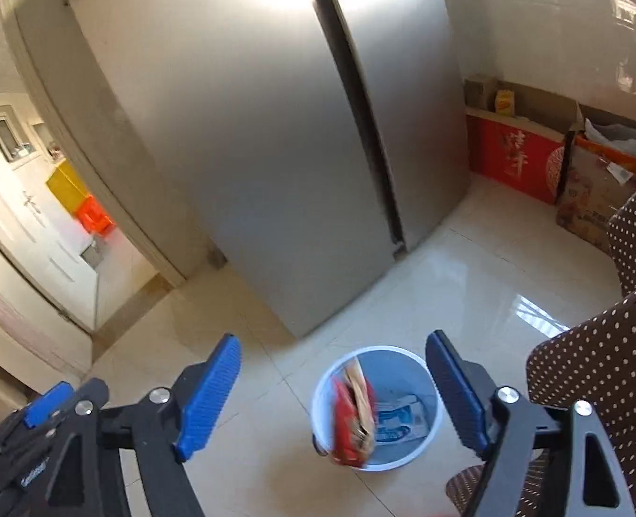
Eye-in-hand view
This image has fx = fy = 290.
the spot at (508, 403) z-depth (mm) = 62
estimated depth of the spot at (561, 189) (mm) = 796
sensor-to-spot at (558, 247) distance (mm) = 751
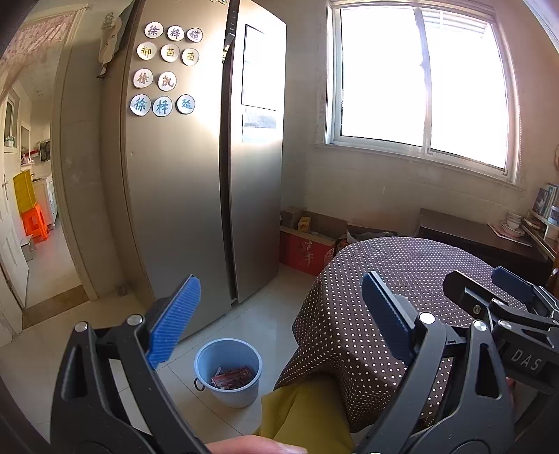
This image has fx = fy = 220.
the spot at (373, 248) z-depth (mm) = 530
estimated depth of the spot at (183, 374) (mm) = 720
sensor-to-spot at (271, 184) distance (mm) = 1210
